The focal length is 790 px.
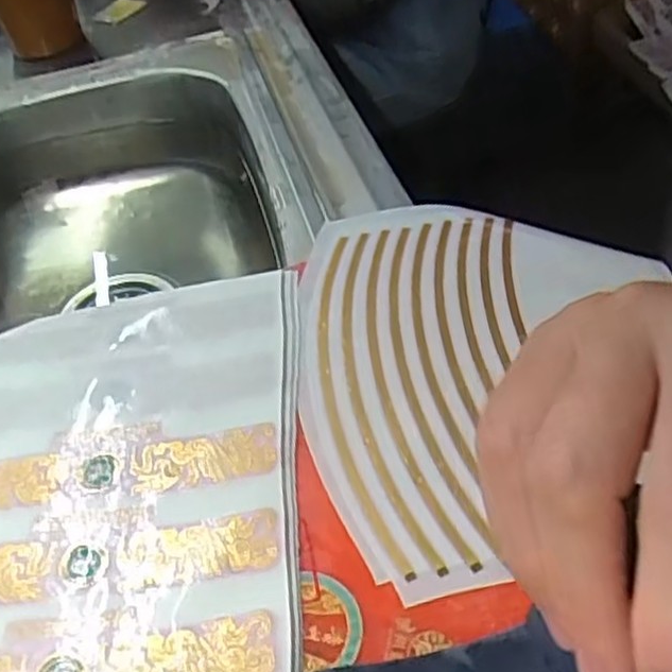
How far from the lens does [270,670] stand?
30.6 centimetres

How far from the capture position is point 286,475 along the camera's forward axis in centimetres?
37.0

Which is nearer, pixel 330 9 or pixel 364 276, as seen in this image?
pixel 364 276

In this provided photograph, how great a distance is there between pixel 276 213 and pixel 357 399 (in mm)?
198

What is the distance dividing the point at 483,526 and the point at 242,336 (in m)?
0.173

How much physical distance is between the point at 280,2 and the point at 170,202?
0.281 m

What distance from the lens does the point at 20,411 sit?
0.413 metres

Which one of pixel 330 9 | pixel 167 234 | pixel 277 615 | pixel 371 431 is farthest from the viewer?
pixel 330 9

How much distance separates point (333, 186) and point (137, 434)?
245 mm

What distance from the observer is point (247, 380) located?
1.354ft

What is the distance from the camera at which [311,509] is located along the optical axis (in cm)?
35.9

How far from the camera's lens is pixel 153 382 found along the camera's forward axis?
1.374 ft

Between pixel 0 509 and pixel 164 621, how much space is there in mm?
108

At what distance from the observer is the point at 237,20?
0.828 meters

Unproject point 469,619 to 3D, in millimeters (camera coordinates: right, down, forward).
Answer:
(53, 113, 314)

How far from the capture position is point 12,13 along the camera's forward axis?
769 millimetres

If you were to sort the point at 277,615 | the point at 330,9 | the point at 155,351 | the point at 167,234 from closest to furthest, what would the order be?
the point at 277,615
the point at 155,351
the point at 167,234
the point at 330,9

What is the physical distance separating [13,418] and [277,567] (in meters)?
0.174

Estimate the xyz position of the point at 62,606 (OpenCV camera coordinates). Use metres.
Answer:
(-0.118, 0.116, 0.334)

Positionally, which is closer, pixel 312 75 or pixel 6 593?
pixel 6 593

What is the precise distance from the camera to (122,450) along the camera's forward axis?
38.9cm

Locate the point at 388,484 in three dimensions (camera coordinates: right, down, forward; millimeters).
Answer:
(24, 69, 363)

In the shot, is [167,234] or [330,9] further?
[330,9]
